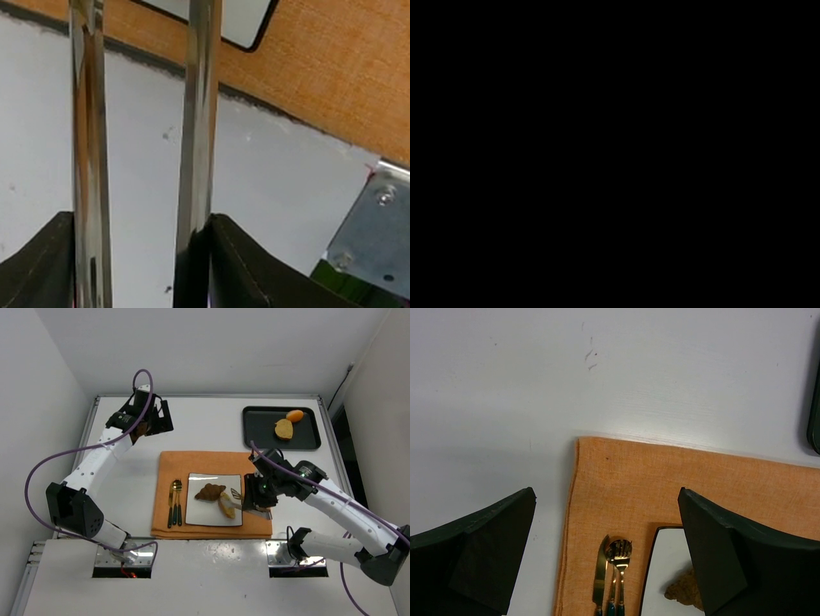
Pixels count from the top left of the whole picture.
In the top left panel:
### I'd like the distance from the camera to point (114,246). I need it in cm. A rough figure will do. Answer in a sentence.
The depth of point (114,246) is 41 centimeters.

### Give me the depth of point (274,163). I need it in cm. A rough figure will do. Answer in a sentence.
The camera is separated from point (274,163) by 32 centimeters.

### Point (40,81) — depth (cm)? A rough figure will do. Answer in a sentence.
Point (40,81) appears at a camera distance of 34 centimeters.

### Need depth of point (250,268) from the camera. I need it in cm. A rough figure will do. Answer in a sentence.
In camera coordinates, point (250,268) has a depth of 10 centimeters.

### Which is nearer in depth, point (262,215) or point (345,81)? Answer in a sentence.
From the camera's viewpoint, the closer of point (262,215) and point (345,81) is point (345,81).

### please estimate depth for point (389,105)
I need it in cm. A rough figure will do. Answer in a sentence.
The camera sees point (389,105) at a depth of 27 centimeters.

